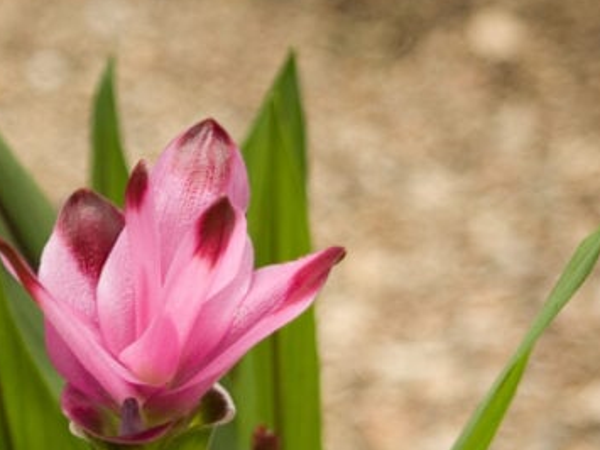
### Could you tell me whether the small stone at (496, 34) would fit into a gap 0.2 feet wide?
[1] Yes
[2] No
[1]

### Say the depth of the broad green leaf at (288, 351).
[1] 6.3 feet
[2] 2.6 feet
[3] 4.1 feet
[2]

### how far the small stone at (496, 34) from the broad green leaf at (288, 351)
[1] 3.5 feet
[2] 6.0 feet
[1]

